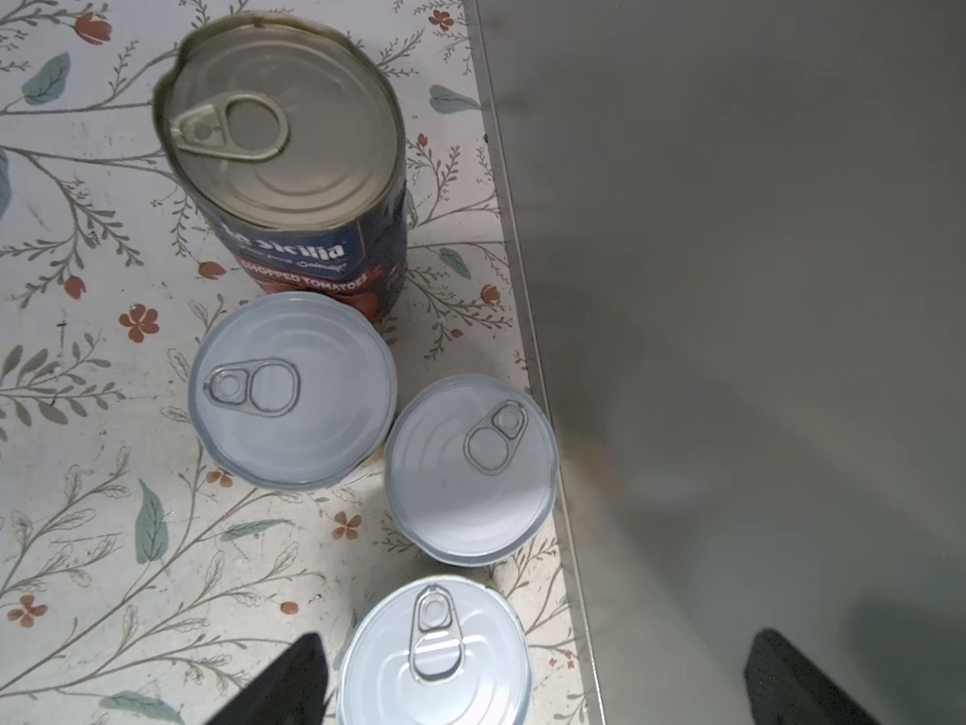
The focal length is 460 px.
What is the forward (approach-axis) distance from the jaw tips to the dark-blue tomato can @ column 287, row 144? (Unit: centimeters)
10.9 cm
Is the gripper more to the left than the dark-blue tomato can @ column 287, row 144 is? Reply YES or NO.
NO
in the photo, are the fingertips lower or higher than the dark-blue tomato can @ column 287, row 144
lower
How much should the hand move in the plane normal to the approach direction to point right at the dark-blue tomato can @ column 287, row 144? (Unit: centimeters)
8.0 cm to the left, 9.0 cm up
